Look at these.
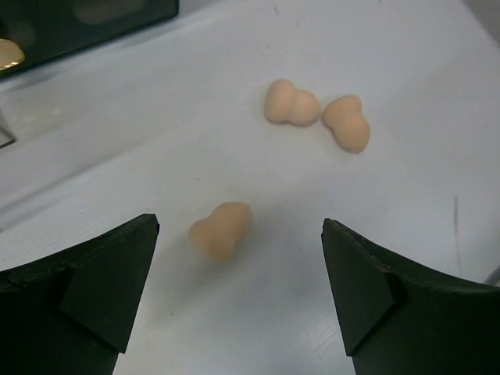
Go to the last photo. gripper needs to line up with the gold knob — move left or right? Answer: Left
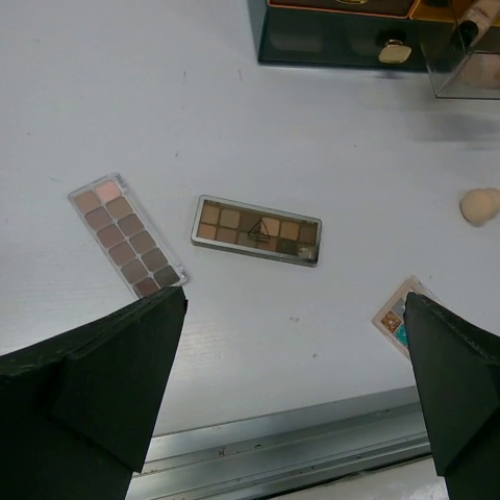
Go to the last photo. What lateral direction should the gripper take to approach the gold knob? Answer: Right
